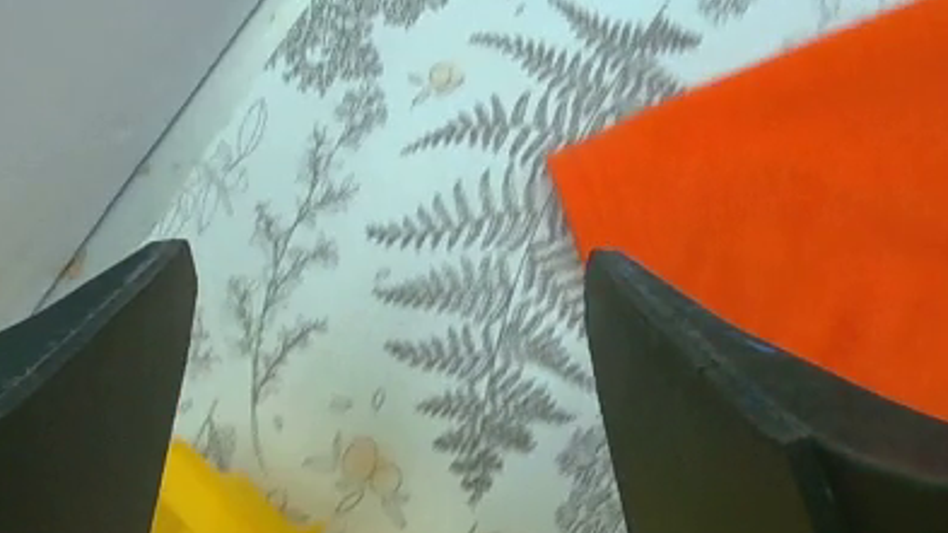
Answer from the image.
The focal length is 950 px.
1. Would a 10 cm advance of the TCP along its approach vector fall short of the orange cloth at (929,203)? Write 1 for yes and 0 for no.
0
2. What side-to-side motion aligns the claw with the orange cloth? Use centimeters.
right by 14.8
